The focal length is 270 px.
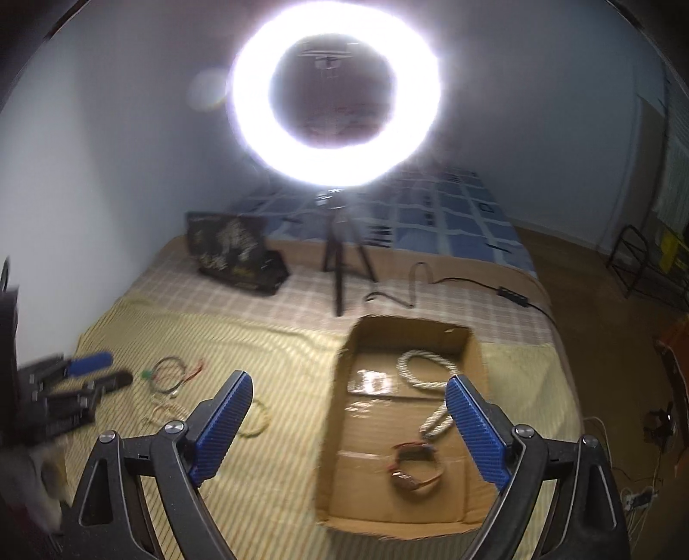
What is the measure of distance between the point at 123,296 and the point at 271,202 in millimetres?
594

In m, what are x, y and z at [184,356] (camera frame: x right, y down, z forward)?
(-0.270, 0.094, 0.377)

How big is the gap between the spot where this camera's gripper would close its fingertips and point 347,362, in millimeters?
213

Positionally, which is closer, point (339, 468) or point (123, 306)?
point (339, 468)

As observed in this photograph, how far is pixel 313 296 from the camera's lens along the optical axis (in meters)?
0.481

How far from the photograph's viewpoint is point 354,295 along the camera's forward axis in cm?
48.3

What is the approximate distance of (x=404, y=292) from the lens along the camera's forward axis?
0.484 metres

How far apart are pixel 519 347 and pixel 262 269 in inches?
18.18

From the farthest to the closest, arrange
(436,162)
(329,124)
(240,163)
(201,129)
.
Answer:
(436,162)
(240,163)
(201,129)
(329,124)

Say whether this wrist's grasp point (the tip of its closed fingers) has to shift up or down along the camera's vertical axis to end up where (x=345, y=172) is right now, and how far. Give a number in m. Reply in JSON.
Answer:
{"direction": "up", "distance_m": 0.211}

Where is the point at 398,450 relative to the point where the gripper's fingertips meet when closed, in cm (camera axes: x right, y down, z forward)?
(5.7, 13.0, 12.6)

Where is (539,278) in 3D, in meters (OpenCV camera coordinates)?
(0.981, -0.108, 1.085)

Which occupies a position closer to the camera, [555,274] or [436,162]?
[436,162]

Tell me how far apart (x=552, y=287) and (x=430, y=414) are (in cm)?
119.0

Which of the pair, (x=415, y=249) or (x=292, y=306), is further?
(x=415, y=249)

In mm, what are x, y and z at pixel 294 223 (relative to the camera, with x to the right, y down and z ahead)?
(-147, -215, 722)

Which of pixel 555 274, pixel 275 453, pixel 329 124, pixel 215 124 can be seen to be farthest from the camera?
pixel 555 274

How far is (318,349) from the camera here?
388 millimetres

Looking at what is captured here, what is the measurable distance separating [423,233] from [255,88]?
0.551m

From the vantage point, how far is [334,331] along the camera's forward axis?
0.420 meters

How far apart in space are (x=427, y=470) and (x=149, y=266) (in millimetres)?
772

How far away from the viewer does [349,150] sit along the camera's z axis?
0.313 metres

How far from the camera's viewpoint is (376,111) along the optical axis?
26.9cm

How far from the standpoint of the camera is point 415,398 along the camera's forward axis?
1.052 feet

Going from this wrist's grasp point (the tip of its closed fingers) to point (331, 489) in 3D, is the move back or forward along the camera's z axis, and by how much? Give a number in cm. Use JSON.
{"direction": "forward", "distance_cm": 10.5}

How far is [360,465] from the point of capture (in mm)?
259

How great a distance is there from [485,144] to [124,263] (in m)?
1.758
